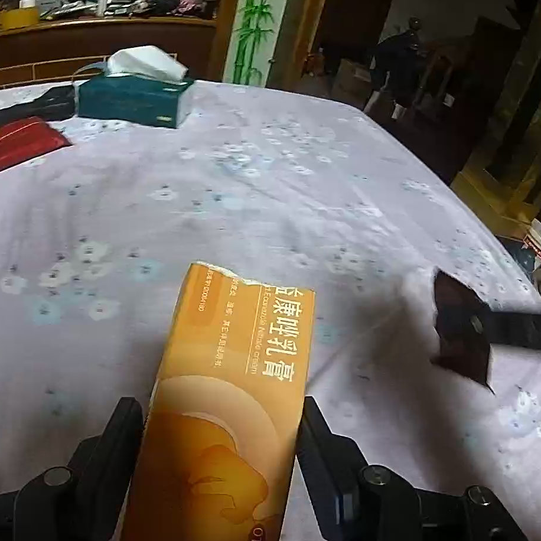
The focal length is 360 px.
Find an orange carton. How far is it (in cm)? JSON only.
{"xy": [229, 421], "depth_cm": 10.3}
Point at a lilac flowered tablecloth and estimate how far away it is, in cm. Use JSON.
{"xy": [101, 226], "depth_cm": 28.6}
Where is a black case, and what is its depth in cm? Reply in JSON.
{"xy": [24, 111], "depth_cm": 39.0}
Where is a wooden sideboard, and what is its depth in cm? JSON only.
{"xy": [42, 45], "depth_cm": 67.4}
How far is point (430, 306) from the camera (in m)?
0.291
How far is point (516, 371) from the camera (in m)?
0.258
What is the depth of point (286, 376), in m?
0.110
